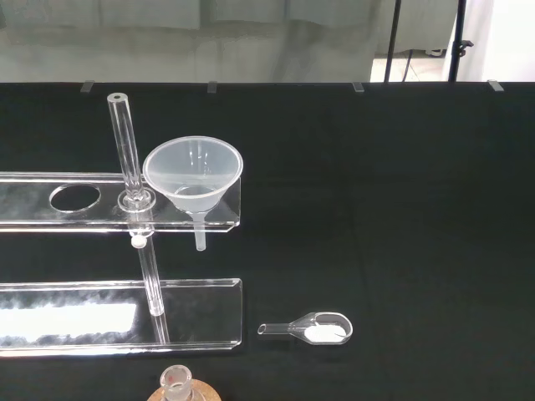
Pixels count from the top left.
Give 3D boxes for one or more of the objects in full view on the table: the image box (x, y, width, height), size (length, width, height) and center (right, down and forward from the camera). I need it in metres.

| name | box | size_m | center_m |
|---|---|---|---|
| glass weighing scoop | [257, 312, 96, 33] | [0.106, 0.028, 0.019] | [0.043, 0.146, 0.580] |

